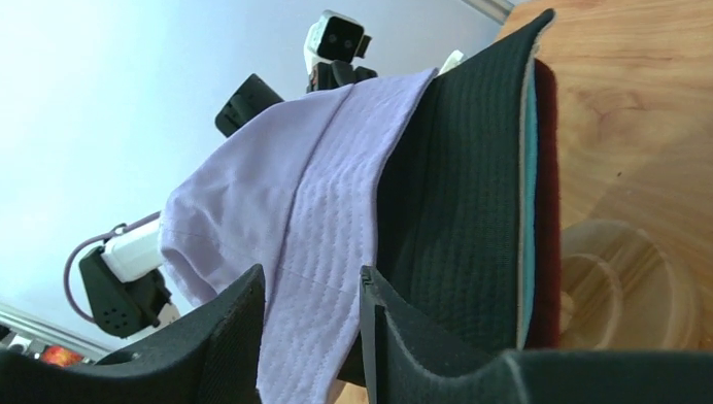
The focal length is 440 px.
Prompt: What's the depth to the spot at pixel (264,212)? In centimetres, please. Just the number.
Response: 21.9

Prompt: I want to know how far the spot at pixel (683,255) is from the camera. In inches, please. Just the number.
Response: 11.1

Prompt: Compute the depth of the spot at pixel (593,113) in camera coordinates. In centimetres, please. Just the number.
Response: 43.6

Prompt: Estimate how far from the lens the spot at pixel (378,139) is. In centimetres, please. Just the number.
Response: 20.5

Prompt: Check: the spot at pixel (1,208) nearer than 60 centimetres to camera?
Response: nope

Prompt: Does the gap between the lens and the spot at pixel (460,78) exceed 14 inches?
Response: nope

